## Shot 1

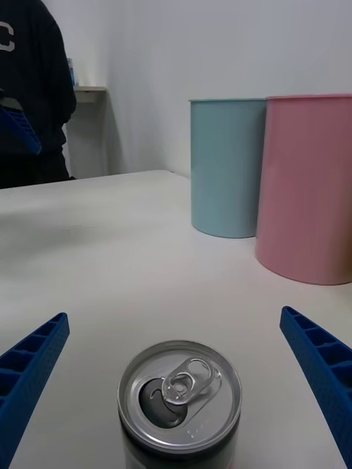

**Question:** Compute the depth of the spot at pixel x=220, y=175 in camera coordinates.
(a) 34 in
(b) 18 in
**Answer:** b

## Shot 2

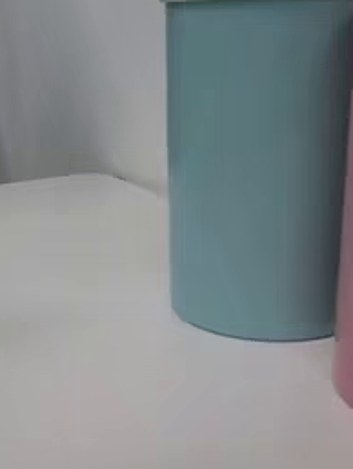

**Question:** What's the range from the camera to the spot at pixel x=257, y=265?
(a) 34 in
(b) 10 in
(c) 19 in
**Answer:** c

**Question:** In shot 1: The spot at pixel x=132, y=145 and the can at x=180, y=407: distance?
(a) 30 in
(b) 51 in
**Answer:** b

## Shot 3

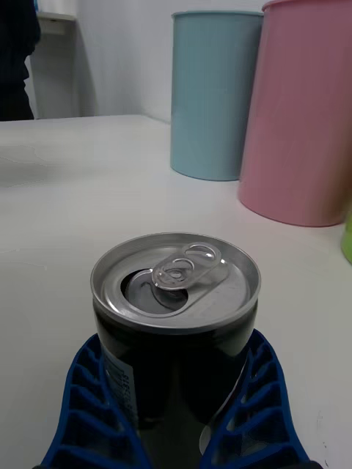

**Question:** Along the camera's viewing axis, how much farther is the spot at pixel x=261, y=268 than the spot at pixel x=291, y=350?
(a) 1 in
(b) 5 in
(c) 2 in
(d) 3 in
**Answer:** d

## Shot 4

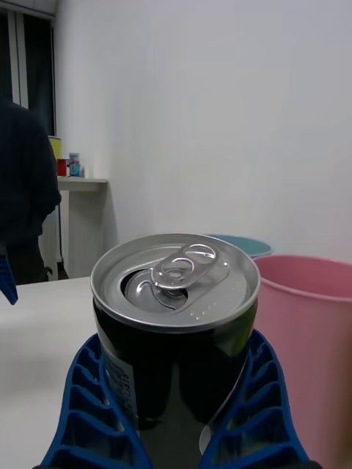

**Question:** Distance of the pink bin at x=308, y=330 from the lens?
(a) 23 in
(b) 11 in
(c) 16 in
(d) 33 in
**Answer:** b

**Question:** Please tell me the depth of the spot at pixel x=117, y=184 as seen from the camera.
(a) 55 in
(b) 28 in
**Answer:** a

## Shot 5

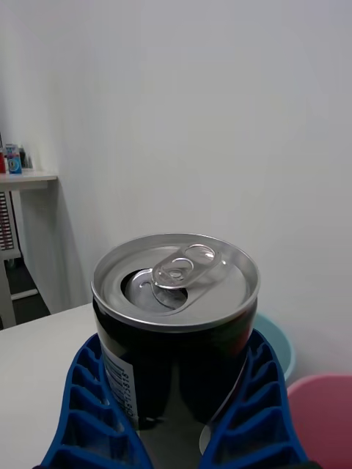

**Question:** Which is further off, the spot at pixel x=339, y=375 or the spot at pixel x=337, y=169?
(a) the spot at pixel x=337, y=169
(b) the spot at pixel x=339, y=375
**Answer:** a

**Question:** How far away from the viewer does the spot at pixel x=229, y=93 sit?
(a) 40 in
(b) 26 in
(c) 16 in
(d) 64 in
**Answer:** c

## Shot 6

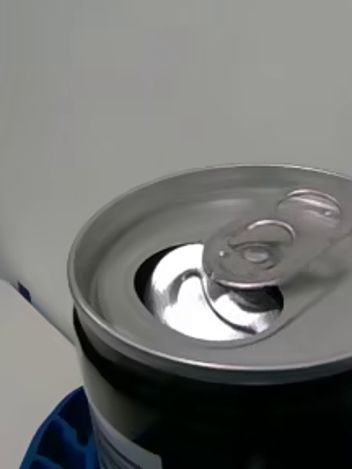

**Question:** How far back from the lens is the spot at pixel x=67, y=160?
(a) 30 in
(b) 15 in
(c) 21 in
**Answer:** c

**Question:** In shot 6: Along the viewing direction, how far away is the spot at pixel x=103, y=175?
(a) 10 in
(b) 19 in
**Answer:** b

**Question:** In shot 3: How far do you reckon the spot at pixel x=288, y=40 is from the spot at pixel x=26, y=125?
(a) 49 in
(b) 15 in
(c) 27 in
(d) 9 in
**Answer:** c

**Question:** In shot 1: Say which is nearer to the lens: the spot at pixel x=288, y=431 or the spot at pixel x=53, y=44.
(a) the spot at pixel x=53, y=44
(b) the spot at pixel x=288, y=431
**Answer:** b

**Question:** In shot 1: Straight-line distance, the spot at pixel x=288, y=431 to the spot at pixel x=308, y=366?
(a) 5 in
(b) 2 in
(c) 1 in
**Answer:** a

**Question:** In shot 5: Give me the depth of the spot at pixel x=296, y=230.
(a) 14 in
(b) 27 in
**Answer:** a

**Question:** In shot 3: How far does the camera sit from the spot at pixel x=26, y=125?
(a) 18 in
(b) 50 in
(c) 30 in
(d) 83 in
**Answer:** c

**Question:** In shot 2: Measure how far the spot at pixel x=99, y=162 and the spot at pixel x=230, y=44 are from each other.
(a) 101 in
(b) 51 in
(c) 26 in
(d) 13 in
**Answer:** c

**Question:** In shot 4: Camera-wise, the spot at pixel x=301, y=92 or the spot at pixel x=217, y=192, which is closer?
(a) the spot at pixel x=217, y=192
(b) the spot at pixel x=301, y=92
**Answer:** b

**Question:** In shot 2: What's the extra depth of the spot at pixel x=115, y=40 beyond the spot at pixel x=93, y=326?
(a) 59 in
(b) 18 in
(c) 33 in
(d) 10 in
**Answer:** b

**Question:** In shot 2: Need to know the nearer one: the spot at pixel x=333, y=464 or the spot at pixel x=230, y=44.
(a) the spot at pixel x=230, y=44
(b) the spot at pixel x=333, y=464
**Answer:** b

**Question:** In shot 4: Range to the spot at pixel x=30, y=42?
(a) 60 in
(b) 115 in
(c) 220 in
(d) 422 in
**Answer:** b

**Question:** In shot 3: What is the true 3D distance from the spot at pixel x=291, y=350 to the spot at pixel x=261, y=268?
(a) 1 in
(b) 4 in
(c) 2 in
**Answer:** b

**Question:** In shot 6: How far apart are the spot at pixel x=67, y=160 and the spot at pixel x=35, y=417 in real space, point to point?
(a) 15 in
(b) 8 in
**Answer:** b

